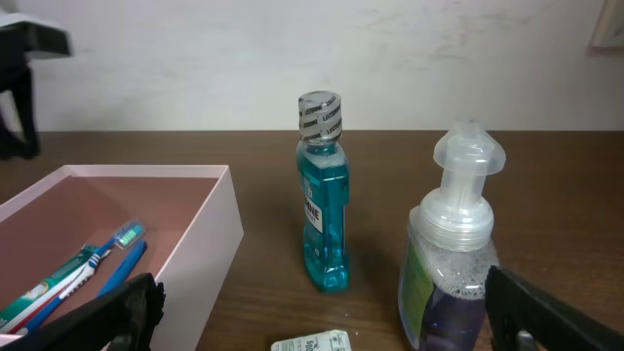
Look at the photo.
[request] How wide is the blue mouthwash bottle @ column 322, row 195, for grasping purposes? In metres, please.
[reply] Probably around 0.036 metres.
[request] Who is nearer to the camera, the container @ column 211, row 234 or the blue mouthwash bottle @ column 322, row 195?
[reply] The blue mouthwash bottle is in front.
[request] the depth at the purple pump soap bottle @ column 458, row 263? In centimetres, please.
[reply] 17.7 centimetres from the camera.
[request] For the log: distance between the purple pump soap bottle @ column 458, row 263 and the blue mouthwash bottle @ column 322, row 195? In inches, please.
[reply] I'd say 4.0 inches.
